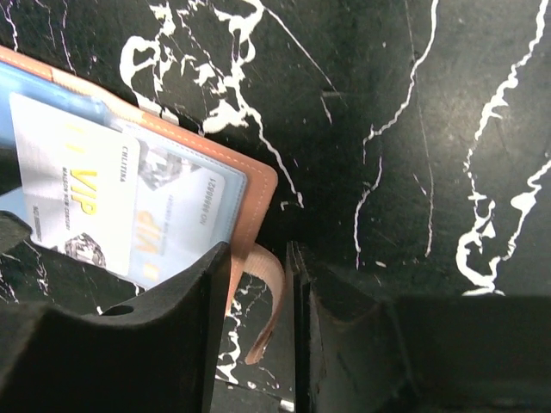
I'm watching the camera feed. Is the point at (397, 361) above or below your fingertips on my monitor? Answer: below
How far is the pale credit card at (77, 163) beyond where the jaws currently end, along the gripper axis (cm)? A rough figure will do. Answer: 3
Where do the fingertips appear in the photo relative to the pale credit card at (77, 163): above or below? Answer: below
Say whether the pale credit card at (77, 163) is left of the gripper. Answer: yes
